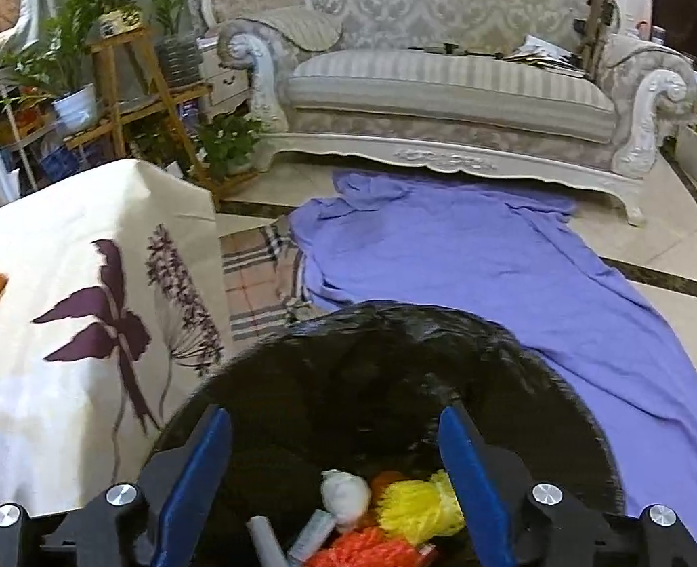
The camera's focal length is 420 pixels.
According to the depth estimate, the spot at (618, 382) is 83.3 centimeters from the camera.
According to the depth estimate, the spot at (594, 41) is 136.5 centimeters from the camera.
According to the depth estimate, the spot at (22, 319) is 20.2 centimeters from the camera.
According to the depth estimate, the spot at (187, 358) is 38.0 centimeters from the camera.
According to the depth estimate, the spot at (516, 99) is 126.2 centimeters from the camera.
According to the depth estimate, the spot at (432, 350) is 27.4 centimeters from the camera.
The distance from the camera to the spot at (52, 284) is 22.7 centimeters.
